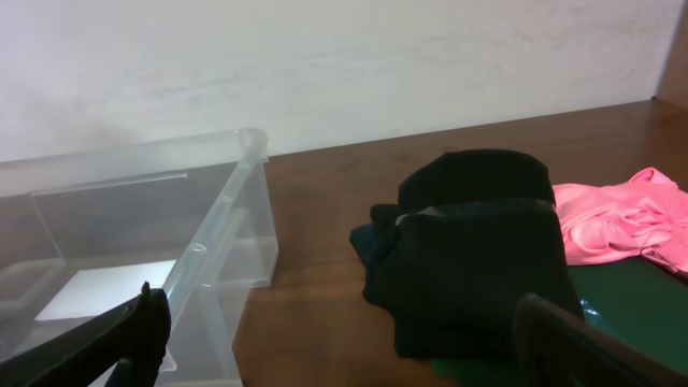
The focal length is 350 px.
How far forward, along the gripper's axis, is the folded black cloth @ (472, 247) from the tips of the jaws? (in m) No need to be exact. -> About 0.12 m
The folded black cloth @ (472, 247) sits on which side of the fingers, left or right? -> Right
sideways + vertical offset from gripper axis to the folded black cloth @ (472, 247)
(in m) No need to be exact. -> Right by 0.08 m, down by 0.05 m
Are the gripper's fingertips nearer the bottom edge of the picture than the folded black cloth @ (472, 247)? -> Yes
